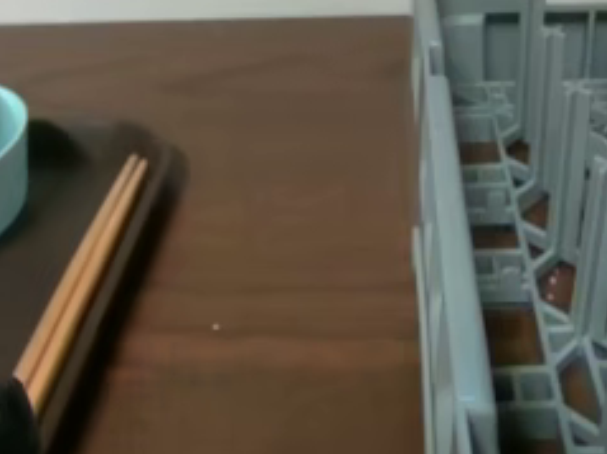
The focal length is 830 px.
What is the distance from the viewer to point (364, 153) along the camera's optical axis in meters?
0.454

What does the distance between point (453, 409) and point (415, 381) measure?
13.9 cm

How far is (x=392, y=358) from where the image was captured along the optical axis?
1.085 ft

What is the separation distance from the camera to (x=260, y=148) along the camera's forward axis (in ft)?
1.538

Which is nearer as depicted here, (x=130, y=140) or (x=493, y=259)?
(x=493, y=259)

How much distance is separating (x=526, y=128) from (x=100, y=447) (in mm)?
263

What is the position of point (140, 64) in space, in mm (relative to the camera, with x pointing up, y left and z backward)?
(110, 106, -566)

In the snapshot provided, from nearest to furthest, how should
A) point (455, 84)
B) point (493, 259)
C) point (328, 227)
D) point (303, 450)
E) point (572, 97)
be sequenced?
point (303, 450)
point (572, 97)
point (493, 259)
point (328, 227)
point (455, 84)

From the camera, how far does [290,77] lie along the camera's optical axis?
1.757 feet

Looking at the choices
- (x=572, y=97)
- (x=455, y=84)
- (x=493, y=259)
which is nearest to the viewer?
(x=572, y=97)

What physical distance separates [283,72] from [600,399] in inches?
12.98

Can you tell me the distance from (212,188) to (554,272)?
0.602ft

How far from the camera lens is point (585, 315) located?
303 millimetres

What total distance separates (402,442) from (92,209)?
0.206 metres

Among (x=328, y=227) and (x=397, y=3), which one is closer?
(x=328, y=227)

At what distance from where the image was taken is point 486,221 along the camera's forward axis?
38.1 cm

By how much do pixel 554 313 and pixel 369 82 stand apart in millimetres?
244

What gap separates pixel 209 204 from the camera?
1.407ft

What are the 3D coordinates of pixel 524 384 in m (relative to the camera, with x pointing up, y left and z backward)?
(-0.056, -0.079, -0.291)

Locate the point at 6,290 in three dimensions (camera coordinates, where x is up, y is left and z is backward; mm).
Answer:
(-26, 126, -382)

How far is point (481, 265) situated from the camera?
1.166ft

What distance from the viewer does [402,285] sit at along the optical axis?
0.364m

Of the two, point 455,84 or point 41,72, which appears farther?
point 41,72
